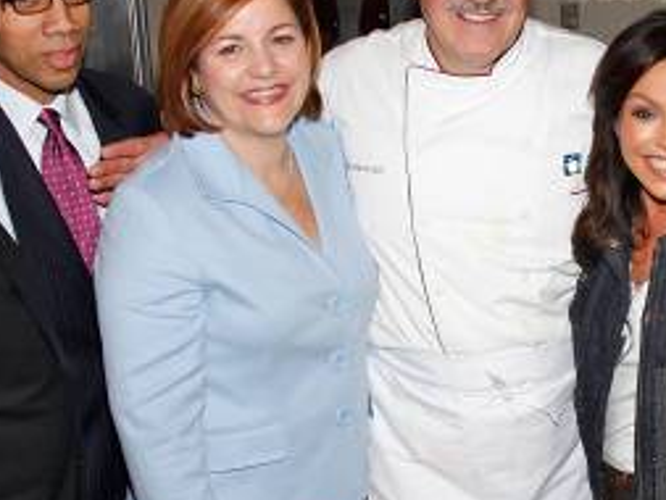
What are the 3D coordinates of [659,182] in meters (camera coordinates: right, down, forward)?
(0.45, -0.09, 1.64)

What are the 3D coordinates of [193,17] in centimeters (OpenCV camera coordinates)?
(-18, -31, 167)

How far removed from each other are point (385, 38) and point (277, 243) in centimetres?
47

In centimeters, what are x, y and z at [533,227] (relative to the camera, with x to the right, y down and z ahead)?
(30, -3, 181)

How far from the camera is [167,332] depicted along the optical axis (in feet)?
5.26

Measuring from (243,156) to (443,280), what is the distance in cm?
34

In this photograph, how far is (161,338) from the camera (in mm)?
1602

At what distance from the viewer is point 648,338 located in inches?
64.4

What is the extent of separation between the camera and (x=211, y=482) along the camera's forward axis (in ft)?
5.54

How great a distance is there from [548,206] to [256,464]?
22.2 inches

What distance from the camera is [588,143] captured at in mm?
1831

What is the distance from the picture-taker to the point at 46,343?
1602mm

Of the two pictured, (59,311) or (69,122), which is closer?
(59,311)

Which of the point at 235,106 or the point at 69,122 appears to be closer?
the point at 235,106

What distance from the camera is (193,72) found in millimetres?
1699

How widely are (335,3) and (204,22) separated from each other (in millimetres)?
2962

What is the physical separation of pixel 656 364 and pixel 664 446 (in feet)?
0.37

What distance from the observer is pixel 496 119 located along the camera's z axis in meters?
1.82

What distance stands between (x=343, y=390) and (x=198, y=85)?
0.47m

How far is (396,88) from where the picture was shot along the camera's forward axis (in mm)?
1889
